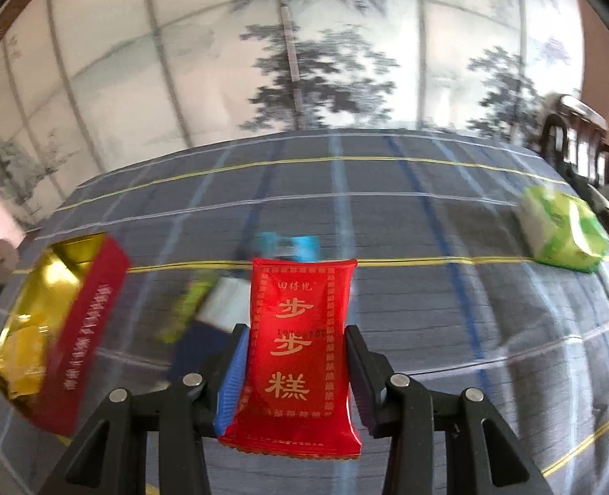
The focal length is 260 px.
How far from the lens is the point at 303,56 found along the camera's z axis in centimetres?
70.6

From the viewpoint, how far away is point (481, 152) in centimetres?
40.1

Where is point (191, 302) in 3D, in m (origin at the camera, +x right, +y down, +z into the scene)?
(-0.097, 0.046, 0.203)

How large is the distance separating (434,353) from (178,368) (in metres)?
0.191

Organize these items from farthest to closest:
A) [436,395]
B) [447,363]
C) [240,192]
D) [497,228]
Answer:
[240,192] → [497,228] → [447,363] → [436,395]

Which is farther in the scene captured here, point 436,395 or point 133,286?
point 133,286

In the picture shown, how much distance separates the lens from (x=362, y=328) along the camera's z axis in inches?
7.36

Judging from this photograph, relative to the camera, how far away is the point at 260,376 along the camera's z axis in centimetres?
9.7

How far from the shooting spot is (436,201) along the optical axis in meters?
0.292

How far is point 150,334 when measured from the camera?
0.641ft

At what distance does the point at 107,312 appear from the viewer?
8.39 inches

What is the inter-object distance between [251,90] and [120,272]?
82.3 centimetres

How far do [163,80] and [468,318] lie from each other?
1.148m

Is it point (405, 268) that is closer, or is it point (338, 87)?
point (405, 268)

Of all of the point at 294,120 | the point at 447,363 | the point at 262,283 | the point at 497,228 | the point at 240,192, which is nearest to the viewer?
the point at 262,283

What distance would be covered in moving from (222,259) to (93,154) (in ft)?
4.029

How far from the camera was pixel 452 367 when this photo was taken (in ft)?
0.499

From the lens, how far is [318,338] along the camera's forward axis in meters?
0.107

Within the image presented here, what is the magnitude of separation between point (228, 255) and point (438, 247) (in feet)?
0.704

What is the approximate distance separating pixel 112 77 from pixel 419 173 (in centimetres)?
118.4

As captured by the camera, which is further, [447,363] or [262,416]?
[447,363]

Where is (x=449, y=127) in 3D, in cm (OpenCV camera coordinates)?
(62.7, -52.5, 90.5)

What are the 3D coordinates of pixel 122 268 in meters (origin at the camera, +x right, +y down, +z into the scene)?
(-0.215, 0.022, 0.250)
